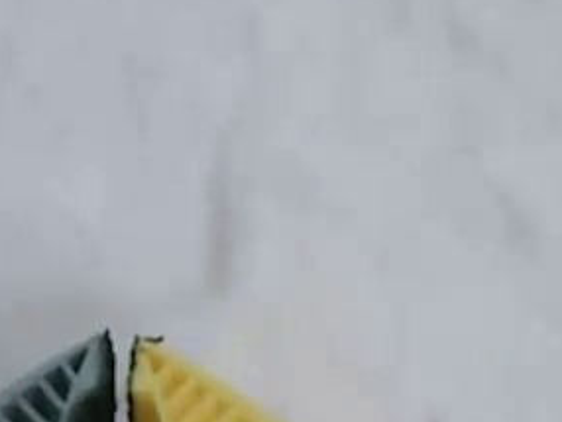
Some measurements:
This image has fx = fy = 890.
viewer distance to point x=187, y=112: 0.154 m
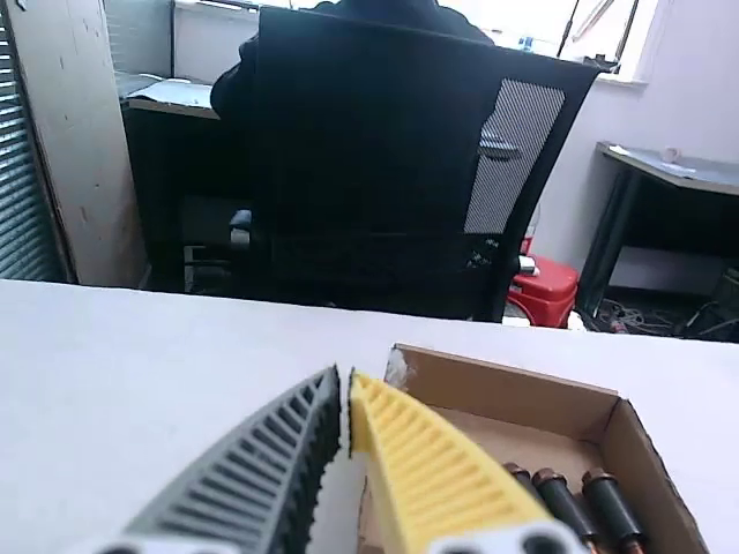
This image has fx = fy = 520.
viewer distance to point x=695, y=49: 1.677 m
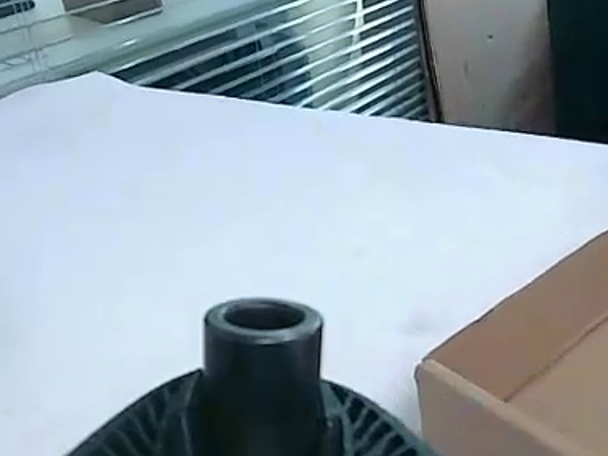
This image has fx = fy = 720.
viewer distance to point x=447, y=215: 0.359 m
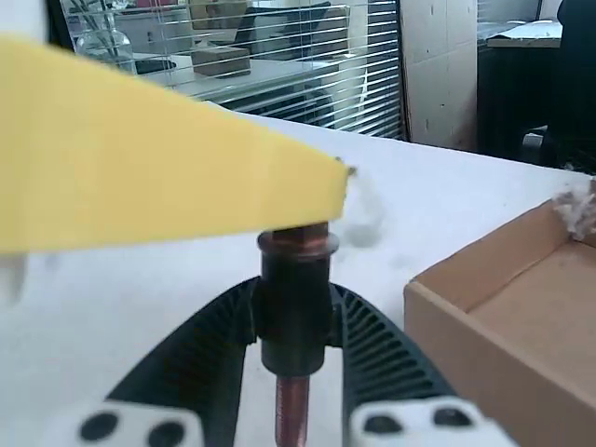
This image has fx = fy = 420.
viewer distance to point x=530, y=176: 0.334 m
